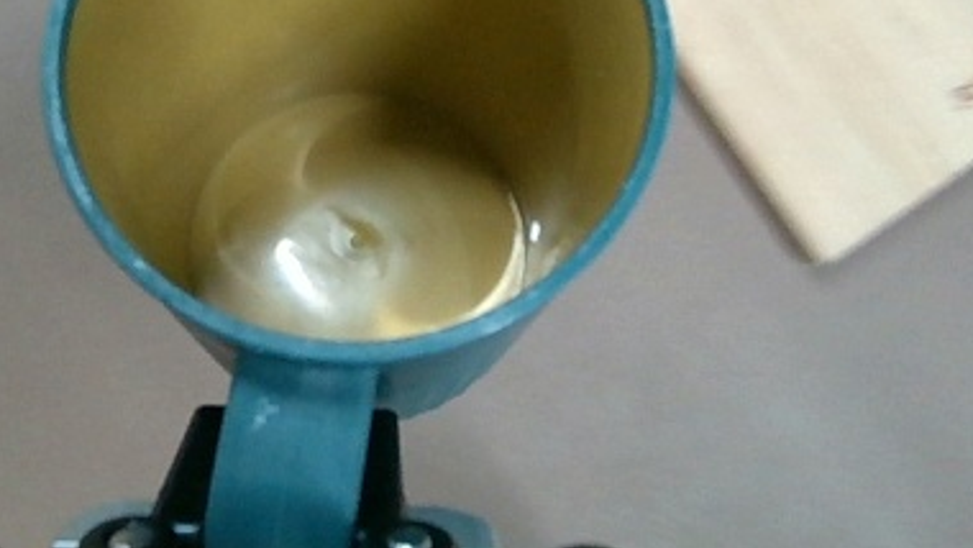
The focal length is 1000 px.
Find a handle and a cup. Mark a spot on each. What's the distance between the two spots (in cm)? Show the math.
Handle: pixel (288, 469), depth ≈ 12.2 cm
Cup: pixel (357, 67), depth ≈ 19.7 cm
Gap across the image ≈ 5.5 cm
Depth gap = 19.7 − 12.2 = 7.5 cm
Distance = √(gap across the image² + depth gap²) = √(5.5² + 7.5²) = 9.3 cm
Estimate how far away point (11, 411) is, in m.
0.389
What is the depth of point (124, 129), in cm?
15.7
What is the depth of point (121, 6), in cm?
14.5
